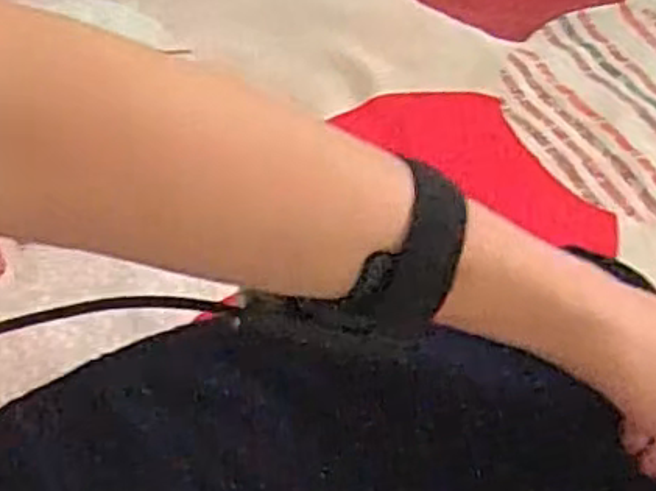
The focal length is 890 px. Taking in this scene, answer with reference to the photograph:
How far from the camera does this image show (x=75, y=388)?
0.459m

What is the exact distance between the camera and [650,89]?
65.1 cm

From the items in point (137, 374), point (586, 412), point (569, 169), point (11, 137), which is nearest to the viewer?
point (11, 137)

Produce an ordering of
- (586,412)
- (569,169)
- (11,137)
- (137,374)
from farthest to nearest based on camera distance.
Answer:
(569,169), (137,374), (586,412), (11,137)

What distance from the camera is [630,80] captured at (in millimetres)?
657

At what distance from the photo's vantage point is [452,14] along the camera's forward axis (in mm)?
699

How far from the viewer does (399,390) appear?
16.61 inches

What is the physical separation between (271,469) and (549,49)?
1.359ft

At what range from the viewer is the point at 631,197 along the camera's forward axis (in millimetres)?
580

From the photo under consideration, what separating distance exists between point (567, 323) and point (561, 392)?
0.319 feet

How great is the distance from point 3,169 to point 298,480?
8.51 inches

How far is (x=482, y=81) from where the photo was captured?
64.6 cm

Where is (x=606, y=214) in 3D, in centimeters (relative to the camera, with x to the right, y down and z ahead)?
(18.4, -2.0, 57.2)

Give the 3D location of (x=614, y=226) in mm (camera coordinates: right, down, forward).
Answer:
(188, -12, 569)

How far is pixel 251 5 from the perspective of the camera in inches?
26.92

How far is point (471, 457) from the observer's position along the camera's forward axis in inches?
16.18

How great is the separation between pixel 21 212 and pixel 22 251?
0.283 meters

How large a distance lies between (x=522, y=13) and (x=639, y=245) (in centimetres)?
23.7

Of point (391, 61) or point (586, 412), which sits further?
point (391, 61)

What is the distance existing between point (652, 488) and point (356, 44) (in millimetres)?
397

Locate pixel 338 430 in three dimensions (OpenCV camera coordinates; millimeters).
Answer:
(6, 84, 420)

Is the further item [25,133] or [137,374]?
[137,374]

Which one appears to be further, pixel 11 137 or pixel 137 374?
pixel 137 374
